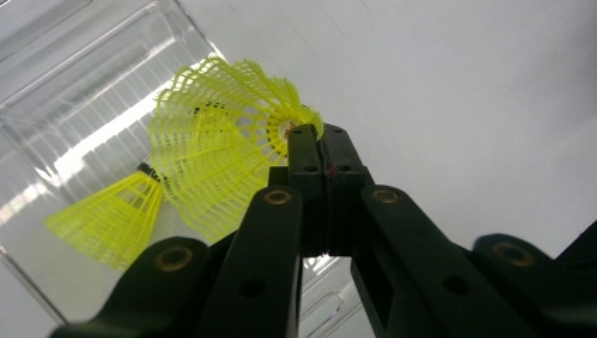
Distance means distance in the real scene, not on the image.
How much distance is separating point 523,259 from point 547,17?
0.32 meters

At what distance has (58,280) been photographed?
22.5 cm

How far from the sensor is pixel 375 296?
0.08m

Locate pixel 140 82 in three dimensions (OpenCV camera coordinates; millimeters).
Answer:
(-121, -66, 233)

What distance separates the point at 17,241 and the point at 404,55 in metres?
0.34

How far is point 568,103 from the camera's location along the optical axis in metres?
0.28

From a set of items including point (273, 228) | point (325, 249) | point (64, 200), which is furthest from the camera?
point (64, 200)

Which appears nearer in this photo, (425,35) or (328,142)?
(328,142)

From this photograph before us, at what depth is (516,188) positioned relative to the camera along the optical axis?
271mm

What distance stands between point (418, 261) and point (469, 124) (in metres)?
0.25

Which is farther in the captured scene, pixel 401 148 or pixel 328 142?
pixel 401 148

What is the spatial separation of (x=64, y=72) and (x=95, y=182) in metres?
0.09

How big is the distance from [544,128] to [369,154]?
0.17 m

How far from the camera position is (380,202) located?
3.04 inches

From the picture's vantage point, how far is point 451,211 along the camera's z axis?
263 mm

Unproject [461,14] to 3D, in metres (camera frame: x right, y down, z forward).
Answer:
(0.144, -0.135, 0.266)

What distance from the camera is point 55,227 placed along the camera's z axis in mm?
173

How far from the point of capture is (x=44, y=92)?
8.86 inches

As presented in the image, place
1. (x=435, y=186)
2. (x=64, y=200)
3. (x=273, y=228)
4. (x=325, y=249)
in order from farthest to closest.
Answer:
(x=435, y=186)
(x=64, y=200)
(x=325, y=249)
(x=273, y=228)

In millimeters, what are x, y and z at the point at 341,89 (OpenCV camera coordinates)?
(37, -65, 252)

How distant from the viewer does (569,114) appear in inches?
10.94

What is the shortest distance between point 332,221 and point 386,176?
18.0 centimetres

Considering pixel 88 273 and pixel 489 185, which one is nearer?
pixel 88 273
